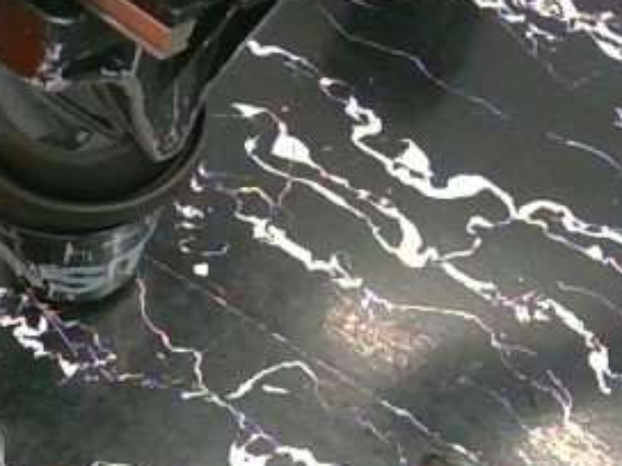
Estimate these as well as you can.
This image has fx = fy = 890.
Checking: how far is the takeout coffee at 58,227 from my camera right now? 297 mm
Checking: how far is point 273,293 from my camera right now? 411 mm
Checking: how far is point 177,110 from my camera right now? 273 mm
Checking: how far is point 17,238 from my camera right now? 330 mm
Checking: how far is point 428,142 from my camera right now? 469 mm
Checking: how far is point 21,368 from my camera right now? 366 mm
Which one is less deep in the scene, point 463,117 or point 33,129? Point 33,129
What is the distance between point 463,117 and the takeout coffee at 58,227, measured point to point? 250 mm
